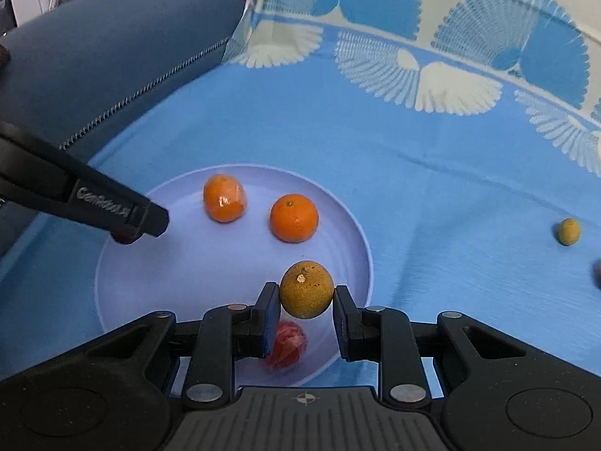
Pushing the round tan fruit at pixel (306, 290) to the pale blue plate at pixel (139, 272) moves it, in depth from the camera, farther
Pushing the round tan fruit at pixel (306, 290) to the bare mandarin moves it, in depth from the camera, farther
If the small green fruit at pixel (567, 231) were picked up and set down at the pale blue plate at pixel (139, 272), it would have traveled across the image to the left.
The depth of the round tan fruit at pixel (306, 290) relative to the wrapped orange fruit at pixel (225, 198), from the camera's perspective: closer.
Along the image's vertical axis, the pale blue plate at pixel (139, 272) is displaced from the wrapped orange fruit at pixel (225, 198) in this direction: down.
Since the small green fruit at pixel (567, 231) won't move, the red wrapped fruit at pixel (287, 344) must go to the right in the image to meet it.
